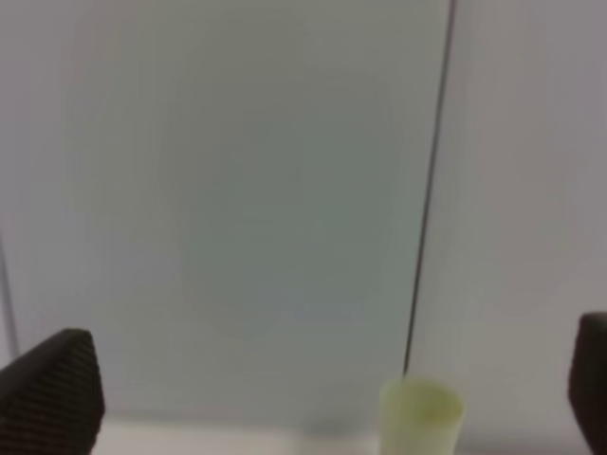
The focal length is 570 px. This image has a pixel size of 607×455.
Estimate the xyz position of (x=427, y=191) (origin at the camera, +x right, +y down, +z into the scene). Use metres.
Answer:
(0.105, -0.035, 0.509)

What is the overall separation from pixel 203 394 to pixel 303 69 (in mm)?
342

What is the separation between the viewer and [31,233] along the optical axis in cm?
54.4

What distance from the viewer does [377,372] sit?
57.6 centimetres

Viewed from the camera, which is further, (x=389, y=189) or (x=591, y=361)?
(x=389, y=189)

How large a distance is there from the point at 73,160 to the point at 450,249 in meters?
0.35

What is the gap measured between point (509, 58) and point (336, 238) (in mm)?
209

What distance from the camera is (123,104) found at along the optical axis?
19.48 inches

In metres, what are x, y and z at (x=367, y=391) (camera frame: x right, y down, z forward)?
(0.059, 0.162, 0.583)

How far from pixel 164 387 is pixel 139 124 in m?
0.27

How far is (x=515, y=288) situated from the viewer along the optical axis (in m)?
0.54

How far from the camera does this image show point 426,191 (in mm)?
508

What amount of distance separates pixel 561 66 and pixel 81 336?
45.8 centimetres

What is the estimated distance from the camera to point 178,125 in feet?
1.64

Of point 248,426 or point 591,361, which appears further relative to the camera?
point 248,426

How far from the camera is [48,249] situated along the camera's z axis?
0.55m

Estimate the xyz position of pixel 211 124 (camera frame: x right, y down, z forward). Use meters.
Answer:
(-0.083, -0.092, 0.497)

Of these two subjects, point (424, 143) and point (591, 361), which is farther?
point (424, 143)

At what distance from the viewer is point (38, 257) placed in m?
0.55

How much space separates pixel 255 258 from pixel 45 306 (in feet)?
0.71

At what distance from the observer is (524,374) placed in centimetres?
57.5
